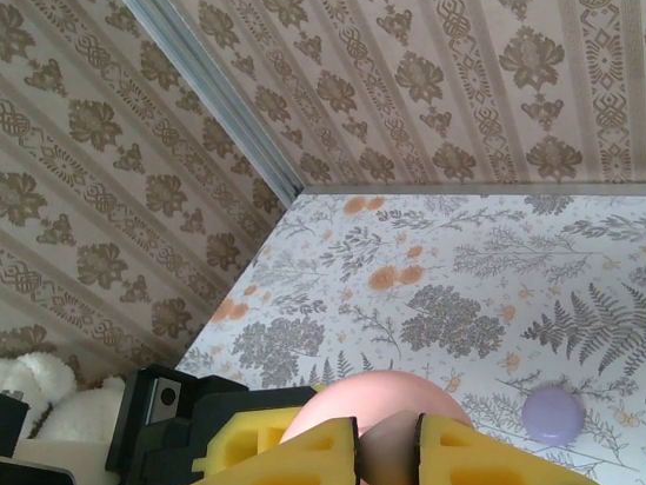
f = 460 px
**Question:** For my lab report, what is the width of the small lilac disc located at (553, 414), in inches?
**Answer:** Roughly 2.0 inches

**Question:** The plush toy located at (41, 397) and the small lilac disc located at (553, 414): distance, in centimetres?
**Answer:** Roughly 56.5 centimetres

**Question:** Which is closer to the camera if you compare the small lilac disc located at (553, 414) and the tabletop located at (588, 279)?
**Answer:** The small lilac disc

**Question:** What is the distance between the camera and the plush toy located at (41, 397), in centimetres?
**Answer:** Roughly 53.5 centimetres

